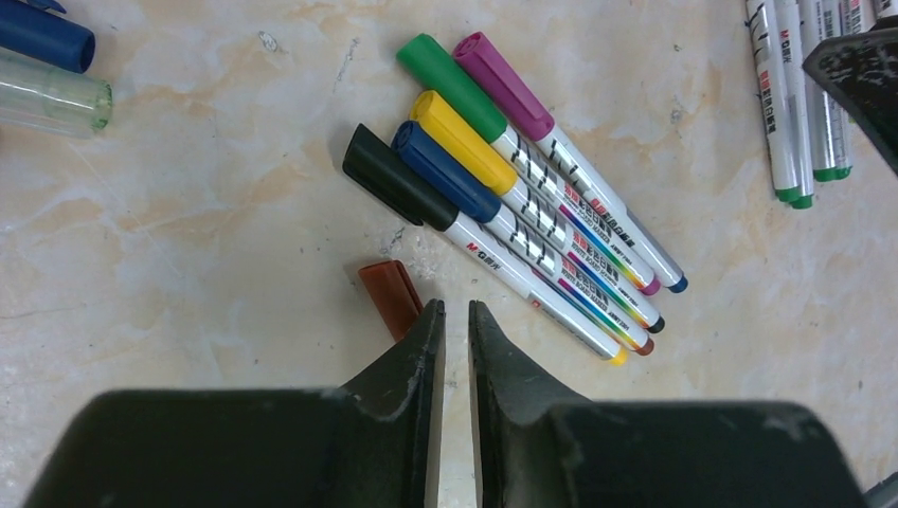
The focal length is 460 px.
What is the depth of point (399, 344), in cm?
10.6
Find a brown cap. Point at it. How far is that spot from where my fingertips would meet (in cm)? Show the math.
Where the fingertips would meet: at (456, 313), depth ≈ 14.9 cm
Brown cap: at (384, 275), depth ≈ 14.4 cm
Ahead = object depth − fingertip depth = 14.4 − 14.9 = -0.5 cm
Right of the fingertips ≈ -2.3 cm
Down from the fingertips ≈ -1.3 cm
Distance = √(ahead² + right² + down²) = √((-0.5)² + (-2.3)² + (-1.3)²) = 2.7 cm
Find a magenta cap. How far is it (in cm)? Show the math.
Pixel: (476, 53)
Edge pixels: (463, 39), (549, 132)
Size in pixels = √((549 − 463)² + (132 − 39)²) = 127 px
Actual size ≈ 4.3 cm
Depth = focal length × actual size ÷ size in pixels = 460 × 4.3 ÷ 127 = 15.6 cm
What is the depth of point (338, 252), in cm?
14.5
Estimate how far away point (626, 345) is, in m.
0.19
